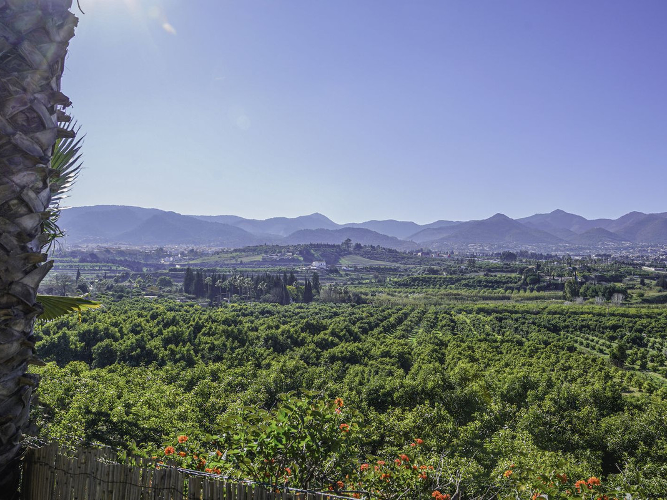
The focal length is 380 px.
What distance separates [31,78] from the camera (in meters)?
2.22

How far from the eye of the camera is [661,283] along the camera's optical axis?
236 feet

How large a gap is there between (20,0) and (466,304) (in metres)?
62.5

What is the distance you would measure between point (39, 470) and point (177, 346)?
24.3 meters

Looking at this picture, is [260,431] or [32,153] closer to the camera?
[32,153]

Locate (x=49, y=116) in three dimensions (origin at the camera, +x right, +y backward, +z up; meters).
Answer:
(-1.66, -2.32, 0.79)

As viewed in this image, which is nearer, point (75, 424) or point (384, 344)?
point (75, 424)

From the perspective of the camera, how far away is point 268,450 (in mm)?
3193

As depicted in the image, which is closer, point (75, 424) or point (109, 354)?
point (75, 424)

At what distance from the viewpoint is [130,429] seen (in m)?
10.3

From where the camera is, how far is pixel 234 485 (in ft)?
8.69

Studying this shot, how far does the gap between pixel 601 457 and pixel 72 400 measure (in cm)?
1789

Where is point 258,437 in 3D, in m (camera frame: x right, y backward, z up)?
(-0.63, -3.24, -1.58)

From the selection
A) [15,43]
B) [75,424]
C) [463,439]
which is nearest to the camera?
[15,43]

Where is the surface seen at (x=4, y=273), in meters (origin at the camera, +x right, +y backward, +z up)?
(-1.73, -2.09, -0.12)

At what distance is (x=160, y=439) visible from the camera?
10.3 m

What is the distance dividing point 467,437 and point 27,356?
46.0 ft

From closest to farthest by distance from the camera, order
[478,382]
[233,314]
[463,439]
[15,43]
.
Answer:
1. [15,43]
2. [463,439]
3. [478,382]
4. [233,314]

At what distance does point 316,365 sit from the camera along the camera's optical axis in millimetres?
23626

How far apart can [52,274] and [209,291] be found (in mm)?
33483

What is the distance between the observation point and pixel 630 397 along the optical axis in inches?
711

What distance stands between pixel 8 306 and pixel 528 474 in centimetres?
537

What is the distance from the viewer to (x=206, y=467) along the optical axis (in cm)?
307
